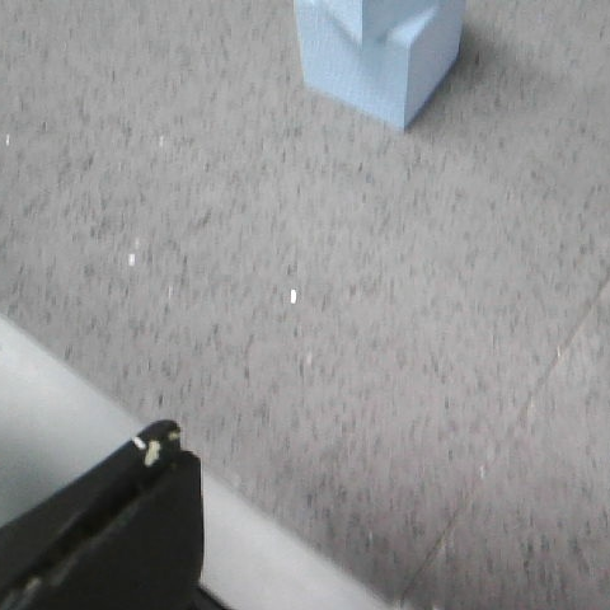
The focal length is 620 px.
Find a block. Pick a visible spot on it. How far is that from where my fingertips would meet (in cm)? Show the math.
Where the fingertips would meet: pixel (402, 460), depth ≈ 11.7 cm
Block: pixel (386, 75), depth ≈ 28.4 cm
Ahead = object depth - fingertip depth = 28.4 - 11.7 = 16.7 cm
Right of the fingertips ≈ -0.6 cm
Down from the fingertips ≈ -13.0 cm
Straight-line distance = √(ahead² + right² + down²) = √(16.7² + (-0.6)² + (-13.0)²) = 21.2 cm
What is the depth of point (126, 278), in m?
0.27
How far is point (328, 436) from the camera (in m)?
0.24
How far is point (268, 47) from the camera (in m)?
0.33
